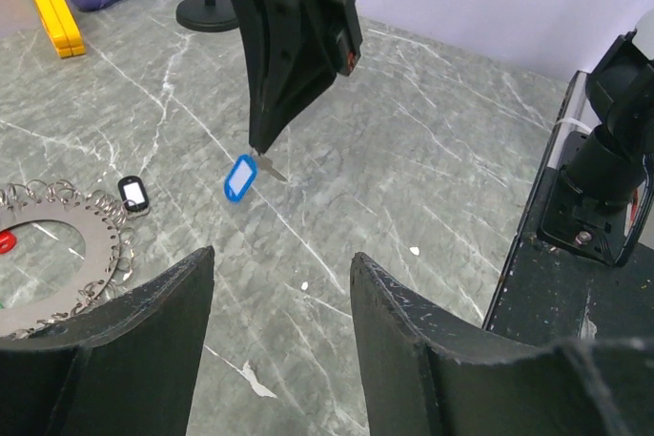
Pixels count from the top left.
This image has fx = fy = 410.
With x counting up from the image's left edge, would assigning the red key near (0, 244)'s x to the blue key near (244, 174) by mistake give an x that is too small or too large?
too small
If you stood beside the camera facing the same way as the lens, which side is the red key near (0, 244) on, right or left?
left
If the image is read out row by row starting from the top, is the red key near (0, 244) reached after the blue key near (244, 174)?
yes
